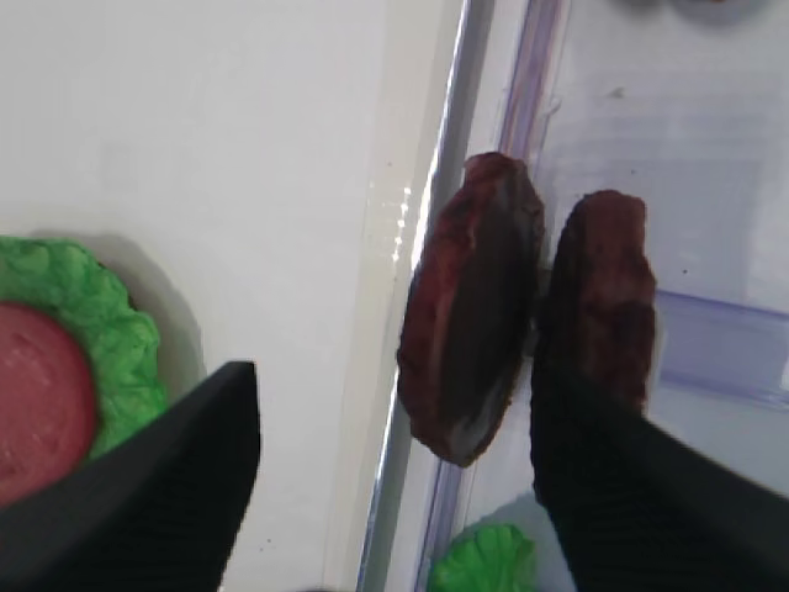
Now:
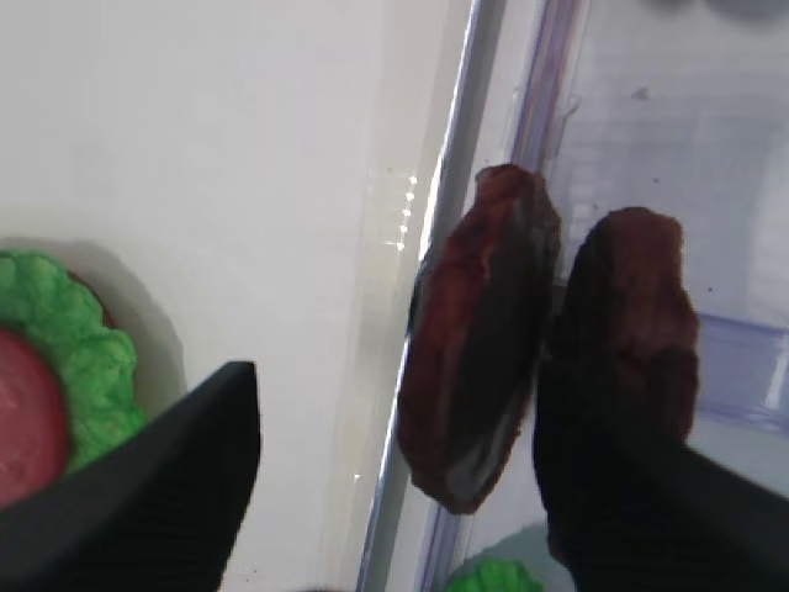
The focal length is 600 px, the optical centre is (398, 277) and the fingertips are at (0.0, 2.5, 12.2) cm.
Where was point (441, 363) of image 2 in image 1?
[434, 318]
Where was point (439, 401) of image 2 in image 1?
[433, 352]
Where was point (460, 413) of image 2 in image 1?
[452, 366]
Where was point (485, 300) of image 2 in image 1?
[471, 266]
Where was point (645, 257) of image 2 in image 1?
[611, 228]
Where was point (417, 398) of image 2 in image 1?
[414, 351]
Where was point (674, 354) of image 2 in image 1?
[634, 307]
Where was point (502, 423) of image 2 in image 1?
[494, 388]
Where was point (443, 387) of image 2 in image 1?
[436, 340]
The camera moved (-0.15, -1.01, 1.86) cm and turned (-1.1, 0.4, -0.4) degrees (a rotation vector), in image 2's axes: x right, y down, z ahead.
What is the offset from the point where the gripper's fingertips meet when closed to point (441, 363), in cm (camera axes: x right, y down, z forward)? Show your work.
In image 1: (434, 318)
Lens distortion: small
Without the rotation = (434, 318) rotated by (1.1, -0.4, 0.4) degrees = (430, 307)
Disparity in y = 307 - 363 = -56 px
Pixels from centre = 307 - 277 = 30 px
Depth = (focal length * move down - pixels from centre * move ahead) / disparity = (600 * (-1.01) - 30 * 1.86) / (-56) = (-606 - 55.8) / (-56) = -661.8 / (-56) = 11.8 cm
Right of the camera = (x - centre x) * depth / focal length = (441 - 398) * 11.8 / 600 = 0.8 cm
Down from the camera = (y - centre y) * depth / focal length = (363 - 277) * 11.8 / 600 = 1.7 cm
From the fingertips = (right, down, depth) - fingertips = (0.8, 1.7, 11.8) - (0.0, 2.5, 12.2) = (0.8, -0.8, -0.4) cm
Between the fingers? yes
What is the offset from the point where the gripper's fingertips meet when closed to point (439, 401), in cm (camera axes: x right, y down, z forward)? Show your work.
In image 1: (433, 352)
Lens distortion: small
Without the rotation = (433, 352) rotated by (1.1, -0.4, 0.4) degrees = (428, 341)
Disparity in y = 341 - 401 = -60 px
Pixels from centre = 341 - 277 = 64 px
Depth = (focal length * move down - pixels from centre * move ahead) / disparity = (600 * (-1.01) - 64 * 1.86) / (-60) = (-606 - 119.04) / (-60) = -725.04 / (-60) = 12.1 cm
Right of the camera = (x - centre x) * depth / focal length = (439 - 398) * 12.1 / 600 = 0.8 cm
Down from the camera = (y - centre y) * depth / focal length = (401 - 277) * 12.1 / 600 = 2.5 cm
From the fingertips = (right, down, depth) - fingertips = (0.8, 2.5, 12.1) - (0.0, 2.5, 12.2) = (0.8, 0.0, -0.1) cm
Between the fingers? yes
